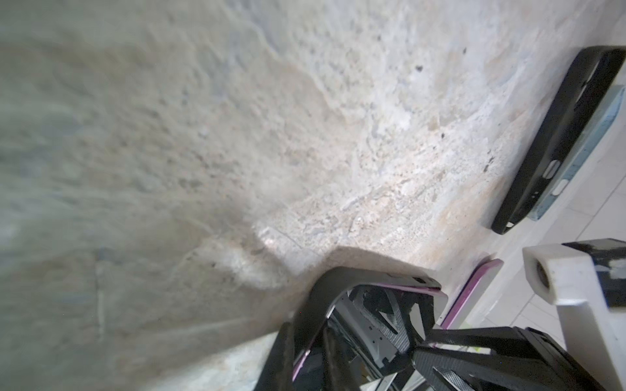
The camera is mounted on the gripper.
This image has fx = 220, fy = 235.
The distance from the spare black case seen at x=559, y=135 to the spot at pixel x=475, y=215 is 0.10 m.
The depth at the spare black case seen at x=559, y=135 is 0.19 m.
Weighing the spot at pixel x=378, y=219 against the spot at pixel x=475, y=215 for camera distance, the nearer is the spot at pixel x=378, y=219.
The camera sees the spot at pixel x=320, y=319 at a depth of 0.09 m.
The spot at pixel x=348, y=267 is at a depth of 0.11 m.
Comparing how far the spot at pixel x=111, y=228 and the spot at pixel x=148, y=372 are from the camera, the nearer is the spot at pixel x=111, y=228.
